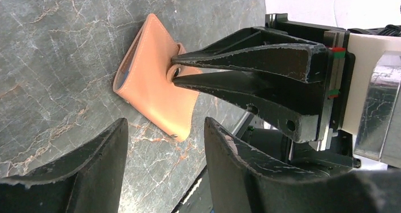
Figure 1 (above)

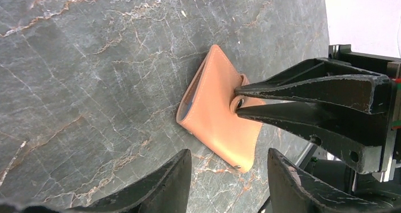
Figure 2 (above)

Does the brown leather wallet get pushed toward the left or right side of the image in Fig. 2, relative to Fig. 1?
right
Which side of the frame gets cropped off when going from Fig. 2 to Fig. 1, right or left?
left
